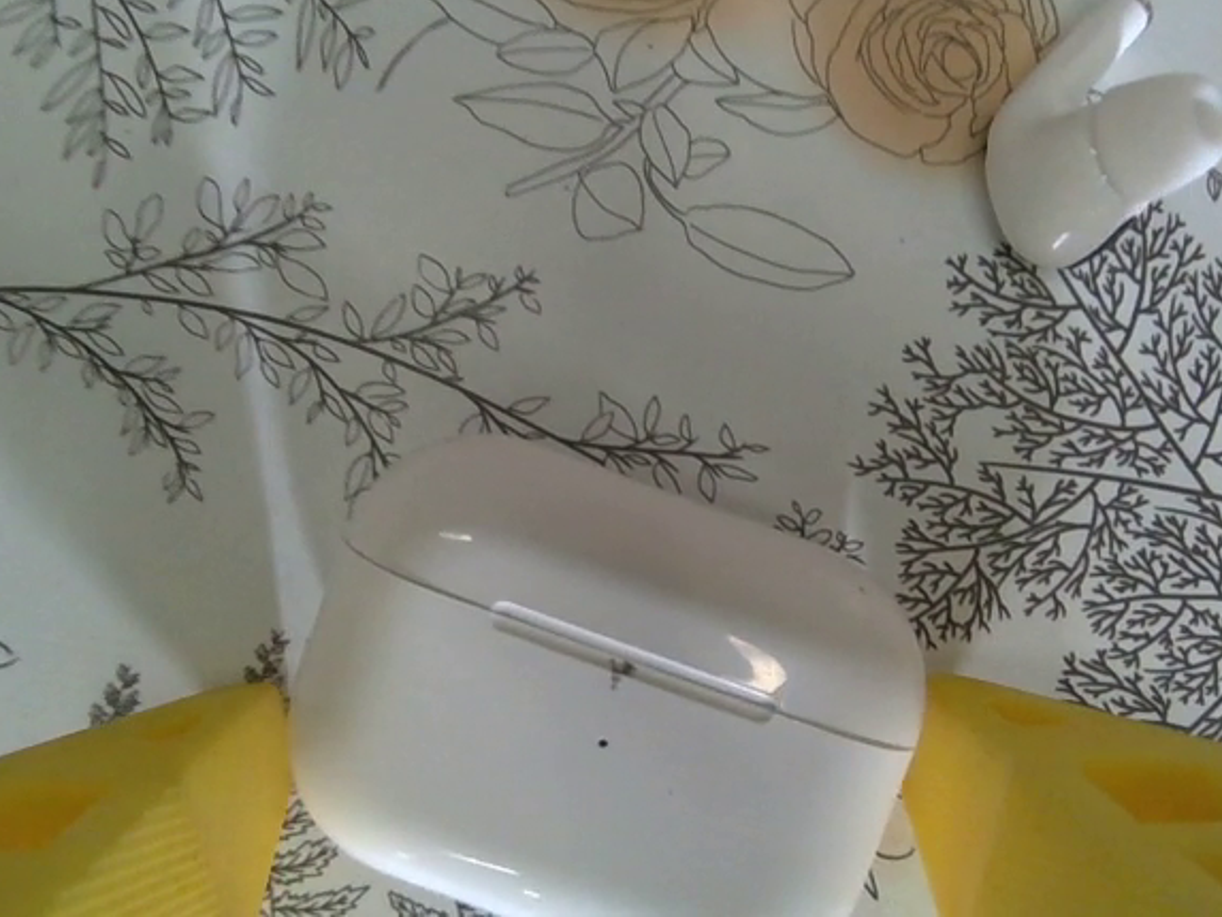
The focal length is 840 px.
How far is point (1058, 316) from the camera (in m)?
0.097
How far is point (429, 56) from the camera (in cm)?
9.9
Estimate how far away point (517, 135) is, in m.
0.098
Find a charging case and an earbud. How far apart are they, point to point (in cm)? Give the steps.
Charging case: pixel (589, 694), depth ≈ 7.4 cm
Earbud: pixel (1078, 165), depth ≈ 8.4 cm
Gap across the image ≈ 7.0 cm
Depth gap = 8.4 - 7.4 = 1.0 cm
Straight-line distance = √(gap across the image² + depth gap²) = √(7.0² + 1.0²) = 7.1 cm
